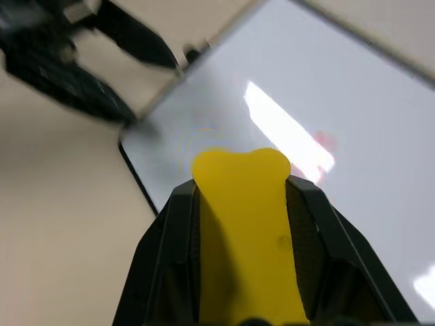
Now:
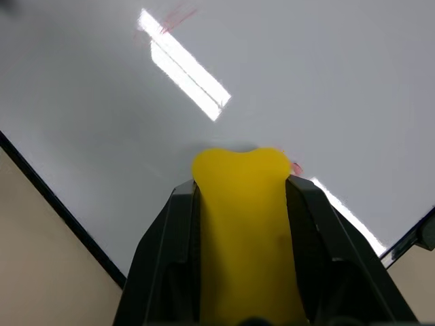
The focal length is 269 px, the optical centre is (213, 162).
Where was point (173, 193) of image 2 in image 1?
on the gripper
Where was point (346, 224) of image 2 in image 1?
on the gripper
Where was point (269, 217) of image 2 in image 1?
moved
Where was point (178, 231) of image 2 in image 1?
on the gripper
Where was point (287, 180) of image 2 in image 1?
on the gripper
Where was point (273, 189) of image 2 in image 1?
moved
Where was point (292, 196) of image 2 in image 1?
on the gripper
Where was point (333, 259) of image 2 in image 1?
on the gripper
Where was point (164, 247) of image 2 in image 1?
on the gripper
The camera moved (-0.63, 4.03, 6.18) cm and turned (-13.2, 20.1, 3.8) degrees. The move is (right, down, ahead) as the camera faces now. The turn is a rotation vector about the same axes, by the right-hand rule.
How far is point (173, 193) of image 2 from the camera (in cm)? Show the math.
Match in image 1: it moves with the camera, so can't triangulate
Depth by eye ≈ 8.4 cm
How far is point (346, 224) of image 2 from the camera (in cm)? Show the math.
Match in image 1: it moves with the camera, so can't triangulate
Depth by eye ≈ 6.8 cm
